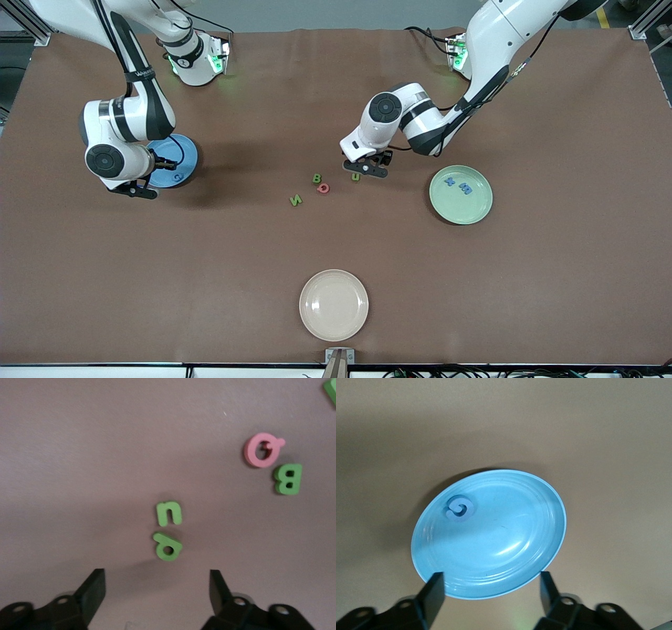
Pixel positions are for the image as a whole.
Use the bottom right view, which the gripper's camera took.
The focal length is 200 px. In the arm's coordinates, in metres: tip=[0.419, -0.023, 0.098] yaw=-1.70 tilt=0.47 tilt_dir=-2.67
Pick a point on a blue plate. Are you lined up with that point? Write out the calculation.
Blue plate: pixel (509, 551)
Where the gripper would land: (472, 515)
Gap right in the image ~ 0.048 m
Gap up in the image ~ -0.070 m
Image right, in the arm's axes = (cos(yaw), sin(yaw)) = (cos(-1.70), sin(-1.70)) = (-0.129, -0.992)
Image up, in the arm's axes = (-sin(yaw), cos(yaw)) = (0.992, -0.129)
Move = gap right * image right + gap up * image up = 0.048 * (-0.129, -0.992) + (-0.070) * (0.992, -0.129) = (-0.076, -0.039) m
Target = tip + move = (0.419, -0.023) + (-0.076, -0.039) = (0.343, -0.062) m
Length of the move = sqrt((-0.076)**2 + (-0.039)**2) = 0.085 m
Lined up (within 0.02 m)? 0.085 >= 0.02, so no
